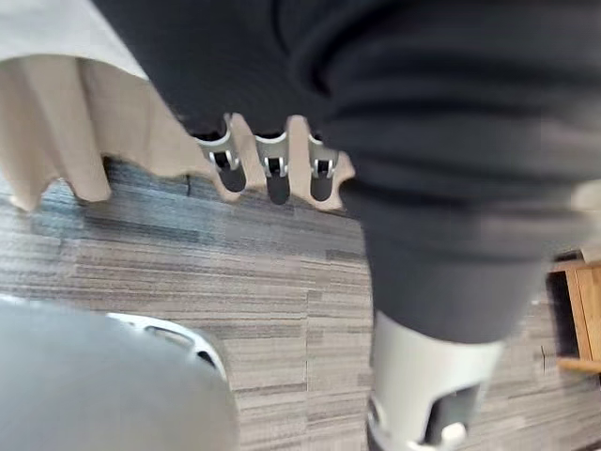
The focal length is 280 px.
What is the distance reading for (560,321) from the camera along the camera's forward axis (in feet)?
3.73

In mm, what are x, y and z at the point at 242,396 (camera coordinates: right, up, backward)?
(-127, -311, -546)

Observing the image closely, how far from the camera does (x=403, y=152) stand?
0.05 m

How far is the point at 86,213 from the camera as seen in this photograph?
49.4 cm

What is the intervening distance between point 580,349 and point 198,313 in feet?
4.29

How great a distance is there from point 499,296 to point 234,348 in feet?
1.90

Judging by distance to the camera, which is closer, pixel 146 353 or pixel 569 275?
pixel 146 353

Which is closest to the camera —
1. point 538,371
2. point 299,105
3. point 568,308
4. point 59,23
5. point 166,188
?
point 299,105

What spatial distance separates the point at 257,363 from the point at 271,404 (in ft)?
0.28

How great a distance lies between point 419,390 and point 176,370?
0.12m

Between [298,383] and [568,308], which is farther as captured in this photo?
[568,308]

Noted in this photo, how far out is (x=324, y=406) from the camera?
61.8 centimetres

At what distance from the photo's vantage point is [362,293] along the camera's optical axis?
73.1 cm

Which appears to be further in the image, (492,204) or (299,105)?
(299,105)

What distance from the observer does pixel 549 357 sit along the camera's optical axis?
1056mm

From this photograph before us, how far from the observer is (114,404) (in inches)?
4.18

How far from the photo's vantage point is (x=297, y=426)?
0.58 meters

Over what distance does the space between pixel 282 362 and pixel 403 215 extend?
612mm

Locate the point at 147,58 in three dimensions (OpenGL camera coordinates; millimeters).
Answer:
(-42, 46, -75)

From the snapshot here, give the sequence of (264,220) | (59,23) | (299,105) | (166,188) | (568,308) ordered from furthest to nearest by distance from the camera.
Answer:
1. (568,308)
2. (264,220)
3. (166,188)
4. (59,23)
5. (299,105)

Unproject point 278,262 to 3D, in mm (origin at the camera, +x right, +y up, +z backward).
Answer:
(-69, -63, -643)

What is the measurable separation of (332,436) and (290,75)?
0.72m

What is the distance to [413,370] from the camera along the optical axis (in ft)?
0.20
